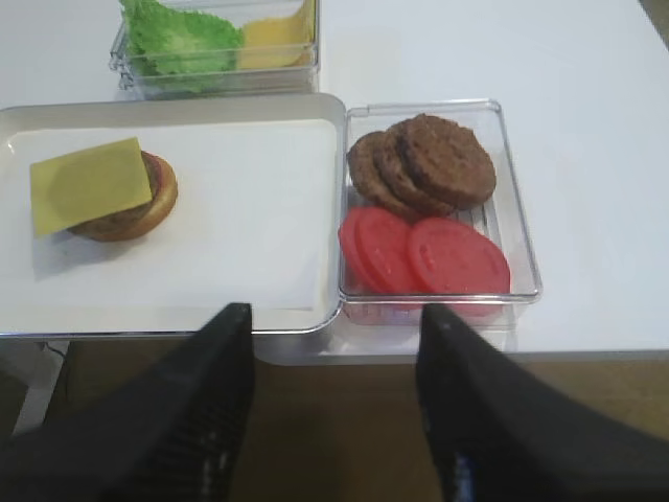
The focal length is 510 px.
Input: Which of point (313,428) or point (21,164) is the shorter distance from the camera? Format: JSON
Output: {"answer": "point (21,164)"}
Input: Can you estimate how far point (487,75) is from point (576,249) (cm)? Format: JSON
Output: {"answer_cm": 22.4}
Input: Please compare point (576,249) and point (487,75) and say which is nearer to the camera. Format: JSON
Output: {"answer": "point (576,249)"}
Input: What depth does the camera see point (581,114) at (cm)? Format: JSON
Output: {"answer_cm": 49.8}
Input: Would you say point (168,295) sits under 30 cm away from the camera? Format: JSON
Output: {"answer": false}
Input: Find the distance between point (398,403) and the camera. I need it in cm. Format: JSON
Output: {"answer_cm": 118.2}
